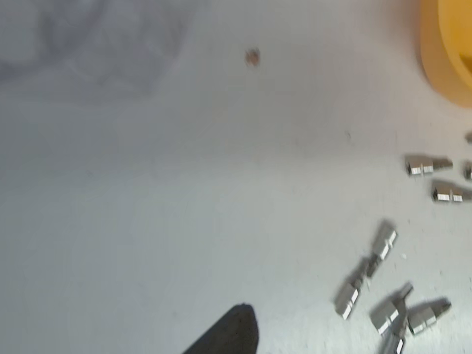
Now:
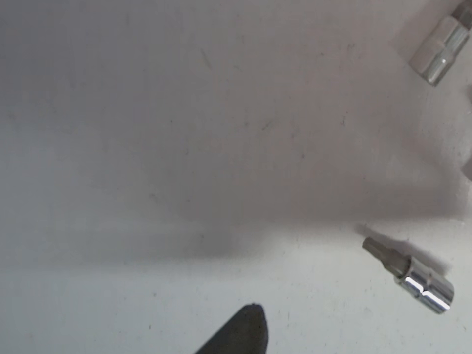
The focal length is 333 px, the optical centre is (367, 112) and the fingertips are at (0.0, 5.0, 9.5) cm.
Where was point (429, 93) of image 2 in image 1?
[345, 323]
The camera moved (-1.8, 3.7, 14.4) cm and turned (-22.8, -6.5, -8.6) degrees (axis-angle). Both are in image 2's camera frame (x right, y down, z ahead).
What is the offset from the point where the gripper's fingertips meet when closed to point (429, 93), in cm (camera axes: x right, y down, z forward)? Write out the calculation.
Match in image 1: (345, 323)
Lens distortion: small, but non-square pixels can throw off triangulation
Depth: about 10.7 cm
Right of the camera = (x - centre x) * depth / focal length = (429 - 367) * 10.7 / 333 = 2.0 cm
Down from the camera = (y - centre y) * depth / focal length = (93 - 112) * 10.7 / 333 = -0.6 cm
From the fingertips = (right, down, depth) - fingertips = (2.0, -0.6, 10.7) - (0.0, 5.0, 9.5) = (2.0, -5.6, 1.2) cm
Would closing now pinch that exact spot? no
